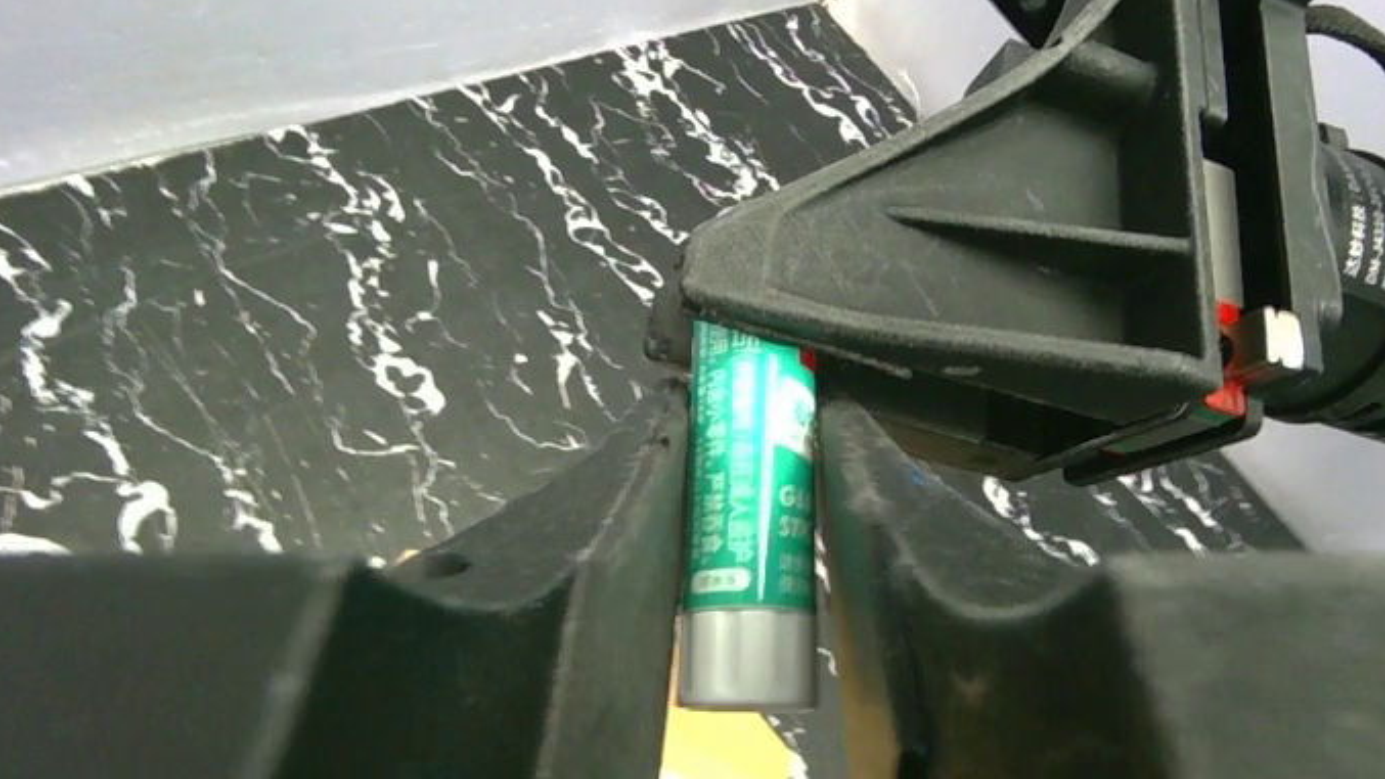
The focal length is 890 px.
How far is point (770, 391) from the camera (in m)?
0.129
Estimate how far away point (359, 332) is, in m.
0.473
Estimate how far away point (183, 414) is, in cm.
41.2
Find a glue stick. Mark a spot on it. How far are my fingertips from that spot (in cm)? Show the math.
Where the fingertips would meet: pixel (751, 402), depth ≈ 14.9 cm
Glue stick: pixel (749, 493), depth ≈ 12.2 cm
Forward = object depth - fingertip depth = 12.2 - 14.9 = -2.7 cm
Right of the fingertips ≈ 0.0 cm
Down from the fingertips ≈ 0.9 cm
Distance = √(forward² + right² + down²) = √((-2.7)² + 0.0² + 0.9²) = 2.8 cm
